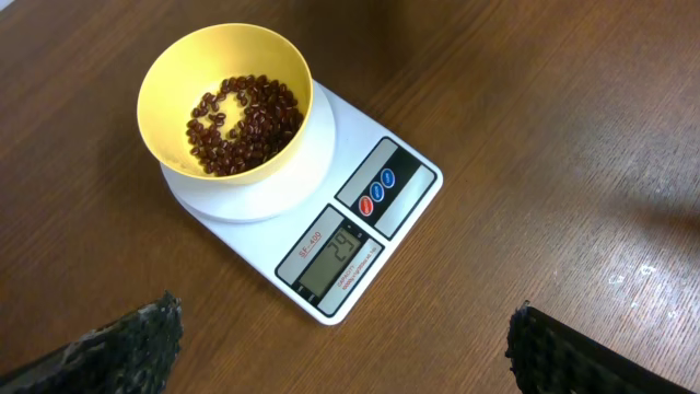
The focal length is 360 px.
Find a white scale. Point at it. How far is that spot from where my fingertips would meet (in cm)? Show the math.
Where the fingertips would meet: at (347, 323), depth ≈ 9.5 cm
White scale: at (314, 223), depth ≈ 27.6 cm
Forward = object depth − fingertip depth = 27.6 − 9.5 = 18.1 cm
Right of the fingertips ≈ -2.7 cm
Down from the fingertips ≈ -1.4 cm
Total distance = √(forward² + right² + down²) = √(18.1² + (-2.7)² + (-1.4)²) = 18.4 cm
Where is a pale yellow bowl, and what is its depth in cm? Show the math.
Position in the image: (234, 49)
Edges: (141, 86), (308, 117)
Size in the image = √((308 − 141)² + (117 − 86)²) = 170 px
True size ≈ 11.6 cm
Distance = focal length × true size ÷ size in the image = 360 × 11.6 ÷ 170 = 24.6 cm
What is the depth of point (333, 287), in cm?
26.6
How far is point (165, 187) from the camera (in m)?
0.313
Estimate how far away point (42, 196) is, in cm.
31.6
